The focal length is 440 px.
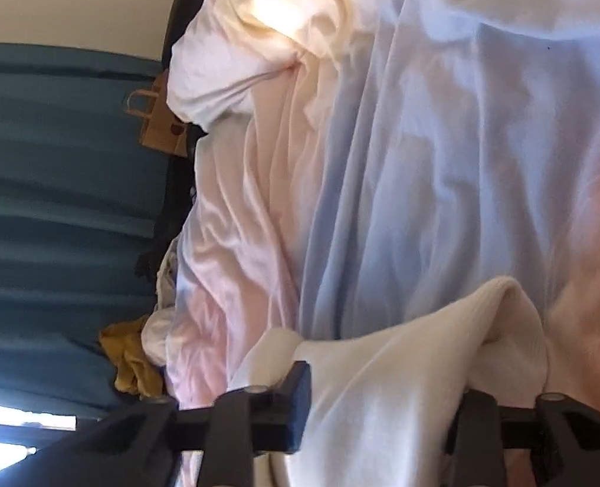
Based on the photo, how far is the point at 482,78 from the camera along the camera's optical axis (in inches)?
6.42

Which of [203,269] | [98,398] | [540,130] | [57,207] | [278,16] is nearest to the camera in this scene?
[540,130]

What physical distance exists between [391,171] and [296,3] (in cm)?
18.7

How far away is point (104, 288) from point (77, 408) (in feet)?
1.47

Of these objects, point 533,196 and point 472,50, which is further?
point 472,50

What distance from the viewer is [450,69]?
0.19 metres

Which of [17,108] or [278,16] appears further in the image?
[17,108]

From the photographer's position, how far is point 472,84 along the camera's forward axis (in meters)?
0.17

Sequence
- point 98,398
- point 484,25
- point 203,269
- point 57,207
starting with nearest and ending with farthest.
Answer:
point 484,25
point 203,269
point 98,398
point 57,207

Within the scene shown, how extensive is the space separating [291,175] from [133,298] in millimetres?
1362

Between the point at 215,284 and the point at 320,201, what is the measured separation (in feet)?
0.69

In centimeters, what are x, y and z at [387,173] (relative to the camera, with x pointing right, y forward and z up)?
(4.6, 22.9, 3.8)

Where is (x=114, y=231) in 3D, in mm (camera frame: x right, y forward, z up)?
(-706, 1573, 53)

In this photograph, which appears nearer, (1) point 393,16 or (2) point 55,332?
(1) point 393,16

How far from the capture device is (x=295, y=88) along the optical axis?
36.6cm

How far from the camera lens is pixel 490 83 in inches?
6.28

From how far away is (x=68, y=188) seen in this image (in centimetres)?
154.2

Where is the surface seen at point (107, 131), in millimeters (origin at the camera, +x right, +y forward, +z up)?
(-790, 1633, 457)

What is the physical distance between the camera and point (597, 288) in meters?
0.11

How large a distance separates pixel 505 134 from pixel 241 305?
0.29 metres

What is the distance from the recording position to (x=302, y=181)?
0.32 m

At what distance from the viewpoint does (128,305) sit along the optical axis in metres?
1.52

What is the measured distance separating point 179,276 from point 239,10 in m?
0.34
